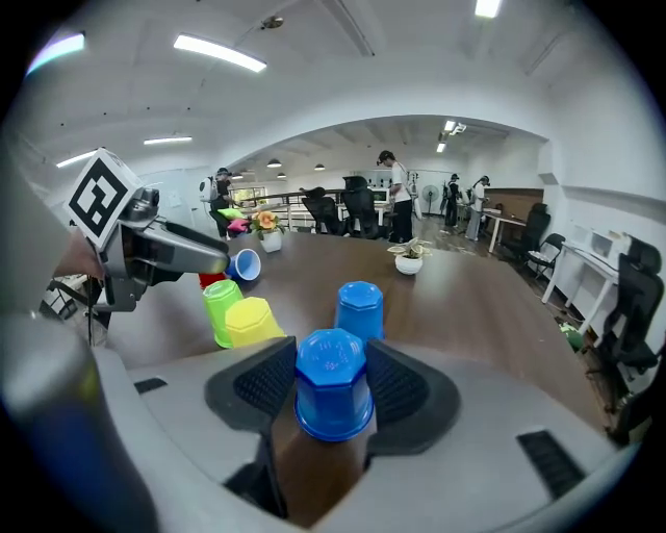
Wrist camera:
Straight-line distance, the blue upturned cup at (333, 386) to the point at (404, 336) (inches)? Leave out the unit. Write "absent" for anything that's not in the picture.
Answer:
5.7
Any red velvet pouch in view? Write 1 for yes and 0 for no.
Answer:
0
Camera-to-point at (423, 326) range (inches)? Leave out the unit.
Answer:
8.3
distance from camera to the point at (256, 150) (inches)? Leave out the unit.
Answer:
120.1
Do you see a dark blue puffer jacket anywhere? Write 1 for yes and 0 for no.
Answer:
0
